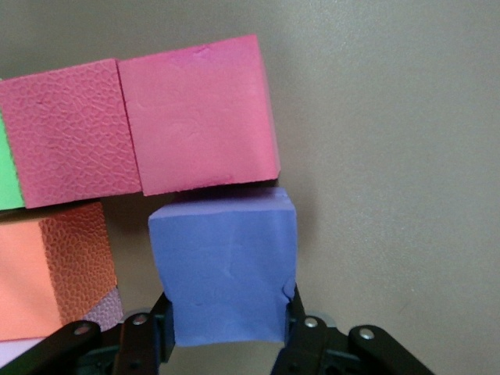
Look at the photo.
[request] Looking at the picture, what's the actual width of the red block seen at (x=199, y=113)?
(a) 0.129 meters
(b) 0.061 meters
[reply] b
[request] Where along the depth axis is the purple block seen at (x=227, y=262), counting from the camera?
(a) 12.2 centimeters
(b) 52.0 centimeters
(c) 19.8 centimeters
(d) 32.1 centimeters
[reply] a
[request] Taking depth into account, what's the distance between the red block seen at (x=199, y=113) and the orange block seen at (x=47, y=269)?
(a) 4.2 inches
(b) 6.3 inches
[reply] a
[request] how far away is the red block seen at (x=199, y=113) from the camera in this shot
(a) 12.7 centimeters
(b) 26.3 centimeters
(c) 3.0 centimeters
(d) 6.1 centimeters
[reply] a
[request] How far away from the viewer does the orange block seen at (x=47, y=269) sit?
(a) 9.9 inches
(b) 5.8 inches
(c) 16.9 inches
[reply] b
